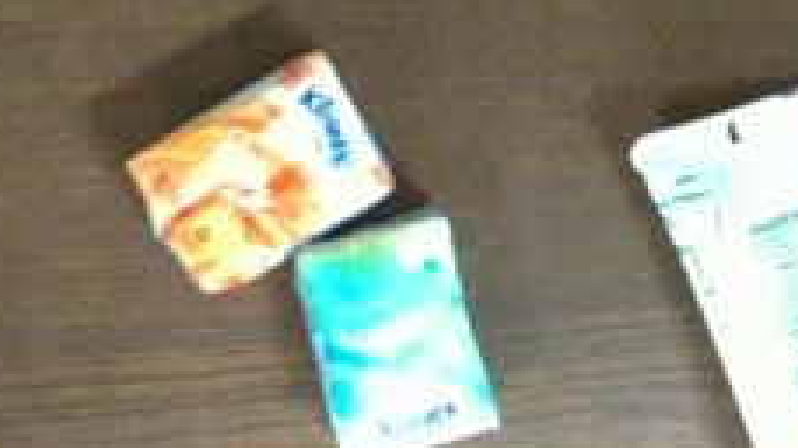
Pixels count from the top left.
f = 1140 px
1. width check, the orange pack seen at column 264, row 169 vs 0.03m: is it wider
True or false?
true
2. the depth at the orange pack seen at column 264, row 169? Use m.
0.373m.
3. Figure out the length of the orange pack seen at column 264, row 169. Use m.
Roughly 0.076m.
